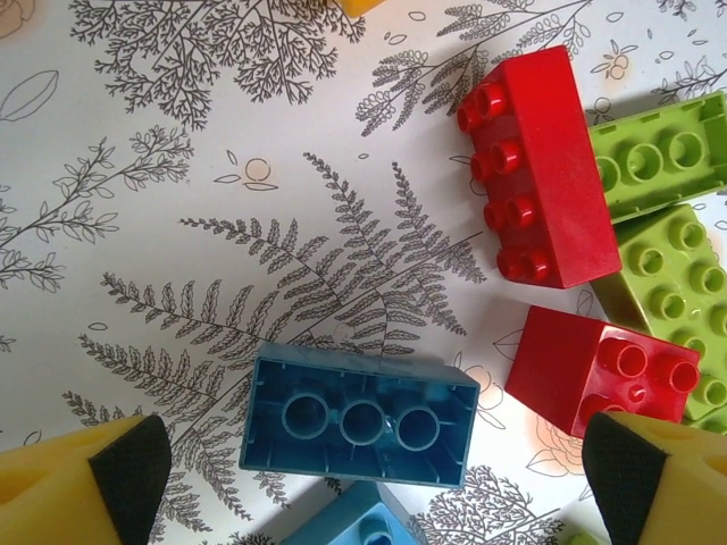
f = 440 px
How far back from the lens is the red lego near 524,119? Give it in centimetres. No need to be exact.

Around 12 cm.

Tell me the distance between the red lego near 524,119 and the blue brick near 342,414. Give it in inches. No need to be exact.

Looks like 4 in.

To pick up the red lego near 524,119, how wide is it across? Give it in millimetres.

Something like 33 mm.

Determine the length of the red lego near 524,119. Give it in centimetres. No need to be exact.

Somewhere around 6 cm.

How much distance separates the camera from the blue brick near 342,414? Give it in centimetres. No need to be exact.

Approximately 12 cm.

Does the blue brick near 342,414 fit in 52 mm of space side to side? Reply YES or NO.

YES

